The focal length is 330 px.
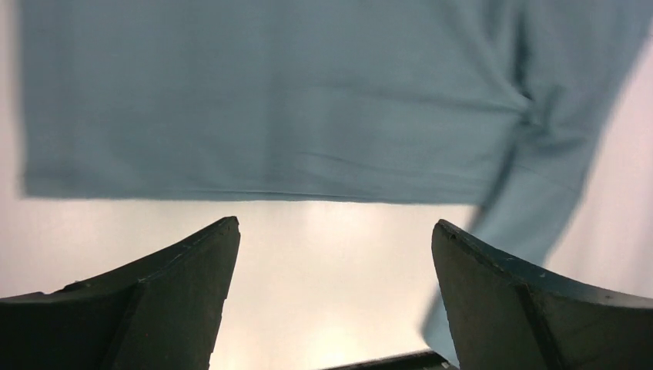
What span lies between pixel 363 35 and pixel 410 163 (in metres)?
0.104

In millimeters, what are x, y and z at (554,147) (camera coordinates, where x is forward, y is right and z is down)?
(314, 212, -36)

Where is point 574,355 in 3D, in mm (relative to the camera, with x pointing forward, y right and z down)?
(60, 45, 31)

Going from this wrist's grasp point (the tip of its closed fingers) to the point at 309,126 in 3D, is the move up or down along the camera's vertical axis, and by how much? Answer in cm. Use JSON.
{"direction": "up", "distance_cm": 6.1}

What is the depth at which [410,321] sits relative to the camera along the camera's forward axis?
1.018 ft

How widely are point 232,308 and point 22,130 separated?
0.567 feet

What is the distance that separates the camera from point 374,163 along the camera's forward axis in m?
0.259

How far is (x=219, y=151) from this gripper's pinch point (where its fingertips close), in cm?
11.3

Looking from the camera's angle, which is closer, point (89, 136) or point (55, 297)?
point (55, 297)

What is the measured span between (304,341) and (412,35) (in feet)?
0.847

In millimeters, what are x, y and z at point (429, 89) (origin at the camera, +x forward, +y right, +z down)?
(259, 76, -74)

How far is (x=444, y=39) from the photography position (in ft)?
0.833

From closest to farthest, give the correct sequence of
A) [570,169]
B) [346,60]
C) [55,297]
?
1. [55,297]
2. [346,60]
3. [570,169]

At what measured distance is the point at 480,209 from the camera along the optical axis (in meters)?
0.303

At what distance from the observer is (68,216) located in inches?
8.03

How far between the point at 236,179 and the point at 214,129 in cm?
3.7

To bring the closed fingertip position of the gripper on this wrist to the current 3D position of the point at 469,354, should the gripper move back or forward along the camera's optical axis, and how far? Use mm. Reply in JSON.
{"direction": "back", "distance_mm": 42}

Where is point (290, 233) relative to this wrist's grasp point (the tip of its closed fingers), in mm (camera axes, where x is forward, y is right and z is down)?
(103, -31, 18)

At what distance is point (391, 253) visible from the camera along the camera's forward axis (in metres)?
0.285

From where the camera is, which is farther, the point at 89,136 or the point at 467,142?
the point at 467,142

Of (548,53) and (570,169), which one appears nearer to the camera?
(548,53)

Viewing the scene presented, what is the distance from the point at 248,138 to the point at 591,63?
318 millimetres

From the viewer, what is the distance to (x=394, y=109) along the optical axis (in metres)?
0.254

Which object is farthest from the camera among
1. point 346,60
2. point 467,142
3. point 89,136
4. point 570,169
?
point 570,169

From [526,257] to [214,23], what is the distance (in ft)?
1.129

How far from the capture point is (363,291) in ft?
0.936

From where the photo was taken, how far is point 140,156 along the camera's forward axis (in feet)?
0.684
